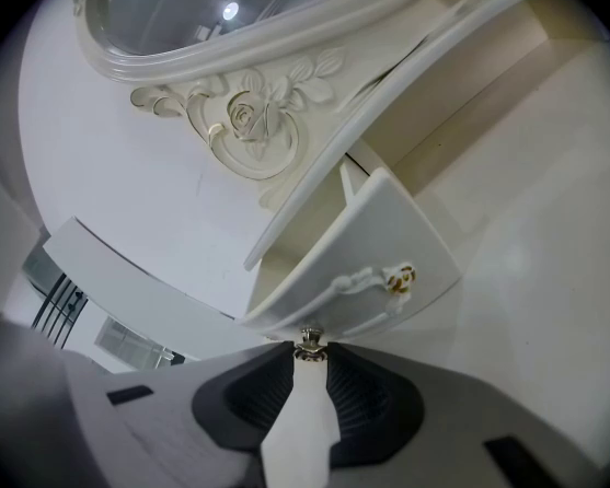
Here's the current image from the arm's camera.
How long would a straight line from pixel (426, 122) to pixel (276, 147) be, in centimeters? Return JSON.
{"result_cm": 19.3}
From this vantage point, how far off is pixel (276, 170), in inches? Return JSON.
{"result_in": 9.0}
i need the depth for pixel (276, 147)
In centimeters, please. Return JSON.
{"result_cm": 21.1}
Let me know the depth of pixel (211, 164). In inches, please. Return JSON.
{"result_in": 10.6}
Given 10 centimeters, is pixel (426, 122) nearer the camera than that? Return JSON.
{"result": false}
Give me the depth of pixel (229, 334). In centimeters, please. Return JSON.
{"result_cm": 68.5}
